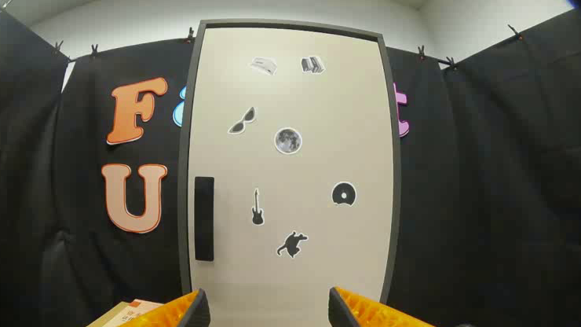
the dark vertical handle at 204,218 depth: 303 millimetres
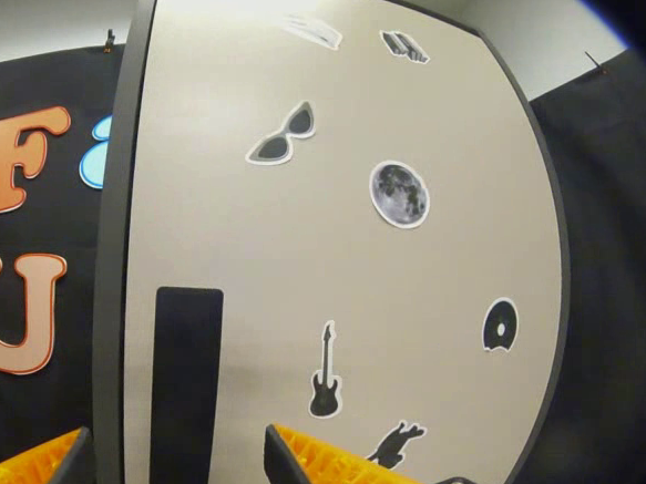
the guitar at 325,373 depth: 199 millimetres
